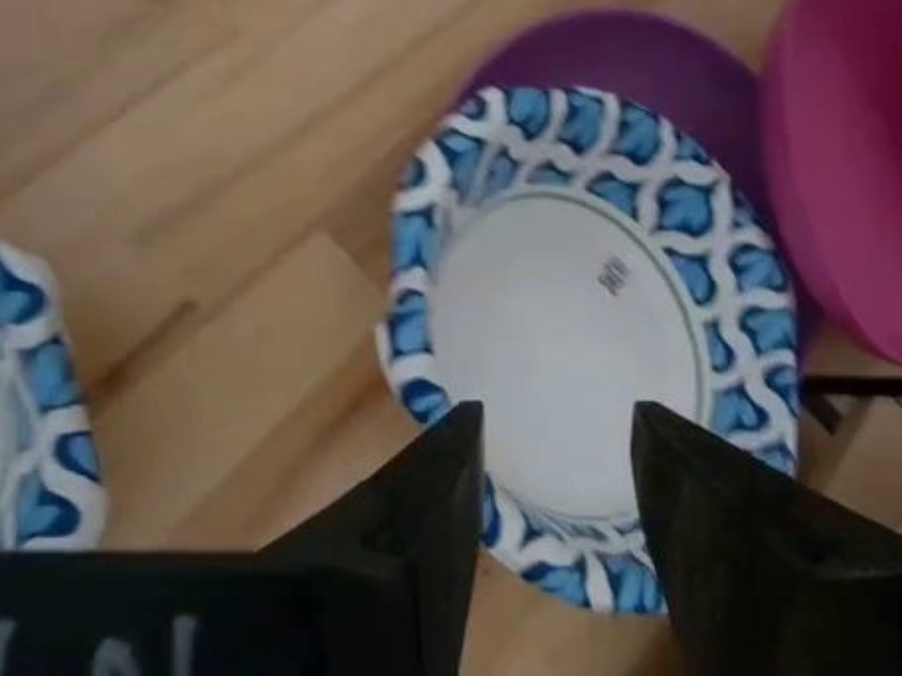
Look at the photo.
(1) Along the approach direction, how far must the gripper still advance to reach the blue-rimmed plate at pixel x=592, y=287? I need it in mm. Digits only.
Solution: 166
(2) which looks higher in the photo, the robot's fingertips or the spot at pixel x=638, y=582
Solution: The robot's fingertips
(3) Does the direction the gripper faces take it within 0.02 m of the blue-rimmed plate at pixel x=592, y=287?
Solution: No
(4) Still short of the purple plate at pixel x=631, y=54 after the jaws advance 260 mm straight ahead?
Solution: No
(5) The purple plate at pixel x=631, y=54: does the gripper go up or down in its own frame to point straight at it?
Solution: up
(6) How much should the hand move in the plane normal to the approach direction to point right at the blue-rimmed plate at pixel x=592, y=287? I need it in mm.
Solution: 24 right, then 22 down
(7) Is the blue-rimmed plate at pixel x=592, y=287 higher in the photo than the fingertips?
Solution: Yes
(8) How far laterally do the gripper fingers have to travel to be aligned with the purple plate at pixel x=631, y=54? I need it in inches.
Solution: 1.6 right
